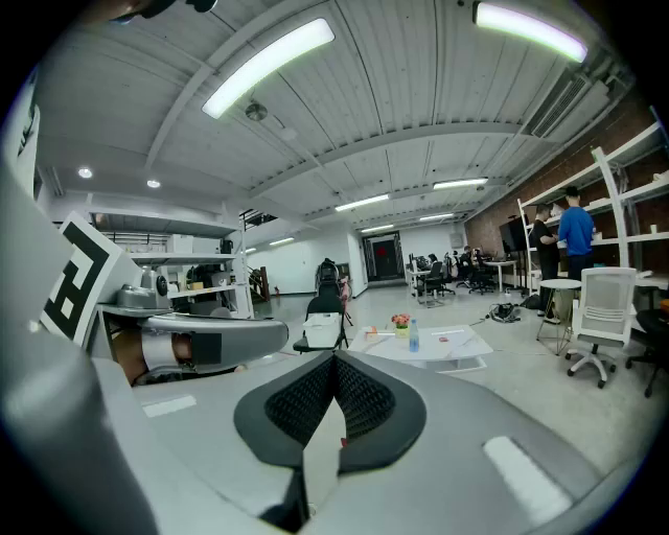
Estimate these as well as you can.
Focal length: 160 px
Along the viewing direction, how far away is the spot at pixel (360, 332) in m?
Roughly 1.41 m.

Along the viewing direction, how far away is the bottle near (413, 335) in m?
Roughly 0.93 m.

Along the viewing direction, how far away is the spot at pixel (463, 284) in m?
Roughly 4.53 m.

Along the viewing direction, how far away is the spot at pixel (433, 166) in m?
Roughly 2.52 m.

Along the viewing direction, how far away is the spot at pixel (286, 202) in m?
Roughly 3.59 m.

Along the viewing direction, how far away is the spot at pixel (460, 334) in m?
Roughly 0.98 m.

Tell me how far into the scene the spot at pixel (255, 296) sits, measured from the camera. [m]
Roughly 5.26 m.

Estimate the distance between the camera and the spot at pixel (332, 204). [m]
Roughly 4.09 m.

